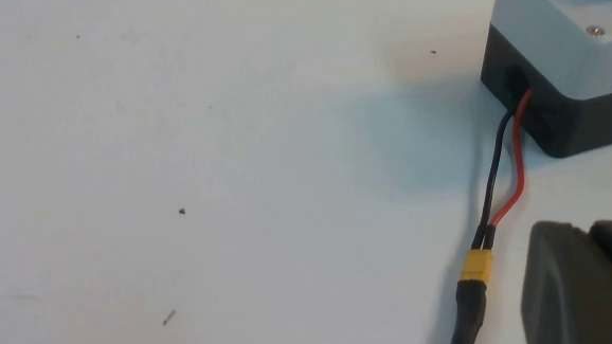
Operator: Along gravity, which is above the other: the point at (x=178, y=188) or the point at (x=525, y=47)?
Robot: The point at (x=525, y=47).
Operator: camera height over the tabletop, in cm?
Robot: 21.6 cm.
